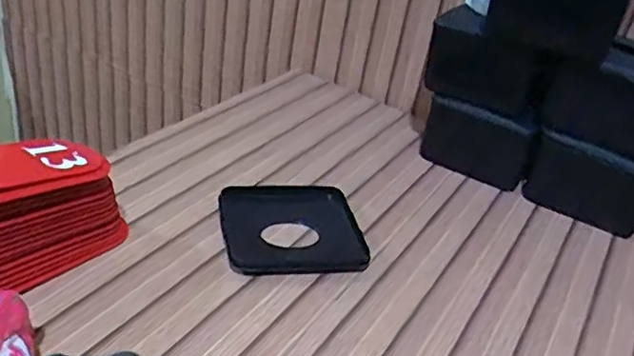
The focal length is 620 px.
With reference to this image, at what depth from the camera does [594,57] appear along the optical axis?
1.977 ft

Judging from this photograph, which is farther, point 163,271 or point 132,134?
point 132,134

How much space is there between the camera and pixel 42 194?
44.6 centimetres

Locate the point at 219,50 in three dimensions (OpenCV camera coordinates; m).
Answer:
(-0.159, -0.207, 1.003)

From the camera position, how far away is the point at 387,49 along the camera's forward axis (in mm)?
857

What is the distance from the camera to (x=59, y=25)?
3.945ft

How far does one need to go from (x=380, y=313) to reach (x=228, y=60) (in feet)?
1.993

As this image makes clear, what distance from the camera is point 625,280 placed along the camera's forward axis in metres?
0.597

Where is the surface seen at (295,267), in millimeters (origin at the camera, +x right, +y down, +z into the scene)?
(-19, 79, 545)

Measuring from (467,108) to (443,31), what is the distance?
0.295 ft

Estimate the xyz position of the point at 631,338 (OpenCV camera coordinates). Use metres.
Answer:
(0.271, 0.138, 0.530)

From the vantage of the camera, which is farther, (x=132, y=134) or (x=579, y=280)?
(x=132, y=134)

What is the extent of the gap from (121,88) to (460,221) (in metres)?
0.760

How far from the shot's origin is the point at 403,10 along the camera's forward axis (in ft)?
2.708

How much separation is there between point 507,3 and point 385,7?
22.6 cm

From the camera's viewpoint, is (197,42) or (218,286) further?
(197,42)

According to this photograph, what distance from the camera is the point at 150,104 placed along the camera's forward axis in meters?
1.141

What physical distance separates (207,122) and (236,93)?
0.243 feet

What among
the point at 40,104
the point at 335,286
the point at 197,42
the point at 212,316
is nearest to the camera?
the point at 212,316

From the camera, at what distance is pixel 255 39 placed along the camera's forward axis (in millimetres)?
956

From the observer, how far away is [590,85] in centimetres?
64.7

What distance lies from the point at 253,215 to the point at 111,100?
0.726m

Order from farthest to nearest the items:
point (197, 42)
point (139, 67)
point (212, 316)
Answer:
point (139, 67) > point (197, 42) > point (212, 316)
